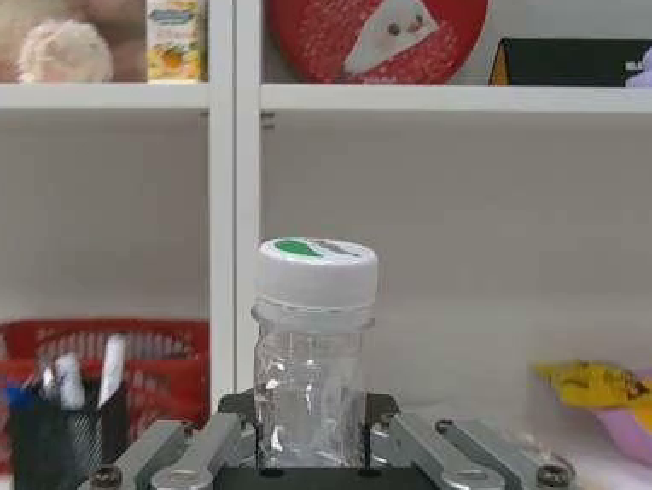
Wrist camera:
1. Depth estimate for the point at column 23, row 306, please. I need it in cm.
74.3 centimeters or so.
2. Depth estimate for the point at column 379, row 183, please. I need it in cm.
75.3 centimeters or so.
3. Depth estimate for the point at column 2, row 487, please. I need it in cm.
56.9 centimeters or so.
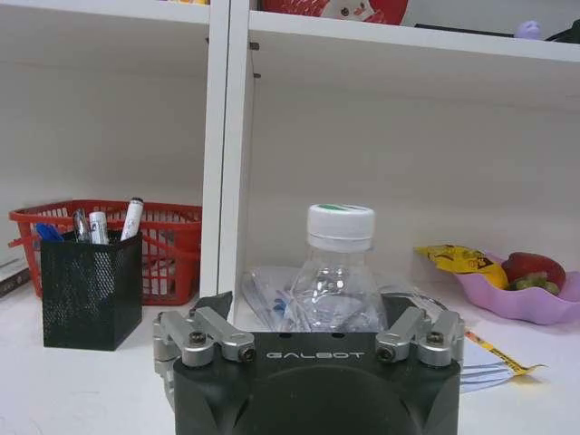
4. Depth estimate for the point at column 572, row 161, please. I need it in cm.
64.1 centimeters or so.
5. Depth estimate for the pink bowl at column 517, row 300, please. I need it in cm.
47.8 centimeters or so.
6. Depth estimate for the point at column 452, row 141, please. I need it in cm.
62.3 centimeters or so.
